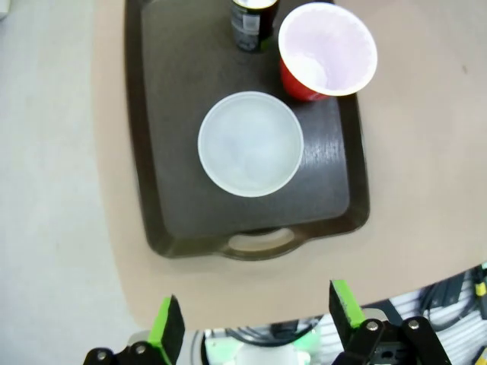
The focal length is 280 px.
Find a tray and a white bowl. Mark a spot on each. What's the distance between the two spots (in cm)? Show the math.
Tray: pixel (185, 62), depth: about 32.7 cm
White bowl: pixel (251, 142), depth: about 33.2 cm
Offset in the image plane: about 13.7 cm
Depth offset = 33.2 - 32.7 = 0.5 cm
Straight-line distance = sqrt(offset in the image plane^2 + depth offset^2) = sqrt(13.7^2 + 0.5^2) = 13.7 cm
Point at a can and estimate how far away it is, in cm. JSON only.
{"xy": [253, 15], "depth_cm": 22.7}
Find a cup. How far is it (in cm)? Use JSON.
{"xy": [327, 46], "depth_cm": 28.1}
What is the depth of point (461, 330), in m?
0.539
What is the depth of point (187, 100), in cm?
33.2
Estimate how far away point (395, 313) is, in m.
0.510
